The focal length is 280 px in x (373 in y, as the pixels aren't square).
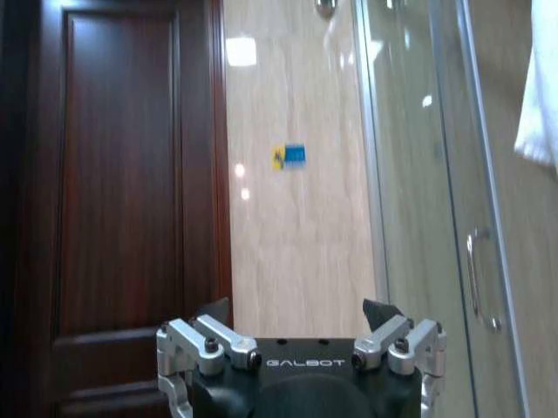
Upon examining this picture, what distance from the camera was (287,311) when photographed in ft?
3.231

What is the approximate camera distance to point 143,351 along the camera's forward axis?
1003mm

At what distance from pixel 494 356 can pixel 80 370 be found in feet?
4.000

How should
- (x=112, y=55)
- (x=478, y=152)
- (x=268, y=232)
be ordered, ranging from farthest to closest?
(x=112, y=55) > (x=268, y=232) > (x=478, y=152)

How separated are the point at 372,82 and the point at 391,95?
0.128 meters

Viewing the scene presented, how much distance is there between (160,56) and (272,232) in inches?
27.99

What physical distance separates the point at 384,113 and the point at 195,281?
32.71 inches

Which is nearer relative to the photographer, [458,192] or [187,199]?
[458,192]

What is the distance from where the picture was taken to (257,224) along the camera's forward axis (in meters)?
1.006

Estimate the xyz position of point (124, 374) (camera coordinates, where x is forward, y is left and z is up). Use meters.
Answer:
(0.988, 0.548, -0.428)

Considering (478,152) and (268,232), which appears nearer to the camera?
(478,152)

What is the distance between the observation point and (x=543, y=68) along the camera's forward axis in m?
0.448

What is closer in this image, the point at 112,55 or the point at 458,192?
the point at 458,192

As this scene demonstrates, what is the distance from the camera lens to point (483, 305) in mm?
605

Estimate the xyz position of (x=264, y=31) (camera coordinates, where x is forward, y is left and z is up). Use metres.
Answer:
(1.088, 0.060, 0.522)

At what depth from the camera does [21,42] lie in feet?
3.479

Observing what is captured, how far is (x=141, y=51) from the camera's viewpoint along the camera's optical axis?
1.141 meters

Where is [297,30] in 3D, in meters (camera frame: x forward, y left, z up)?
(1.109, -0.069, 0.537)

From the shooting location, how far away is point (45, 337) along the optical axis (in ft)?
3.188

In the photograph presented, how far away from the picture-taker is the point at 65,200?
1.036 metres

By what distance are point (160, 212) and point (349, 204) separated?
71.0 centimetres

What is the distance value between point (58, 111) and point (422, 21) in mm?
1279

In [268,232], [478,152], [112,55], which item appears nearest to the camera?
[478,152]
